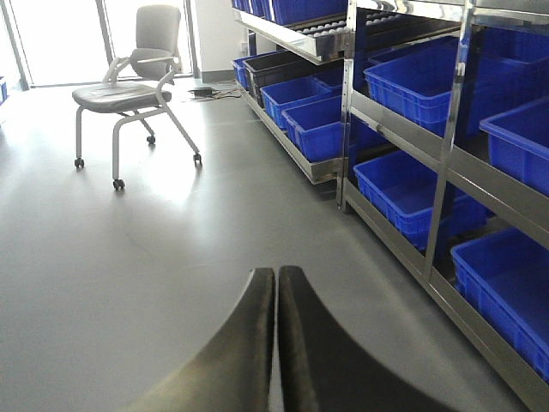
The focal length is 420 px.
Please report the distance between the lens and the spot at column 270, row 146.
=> Approximately 2.71 metres
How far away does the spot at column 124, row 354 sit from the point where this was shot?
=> Approximately 1.28 metres
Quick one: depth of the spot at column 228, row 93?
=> Approximately 3.86 metres
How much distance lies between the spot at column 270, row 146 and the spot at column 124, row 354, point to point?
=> Approximately 1.69 metres
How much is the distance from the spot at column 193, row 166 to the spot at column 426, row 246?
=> Approximately 1.48 metres
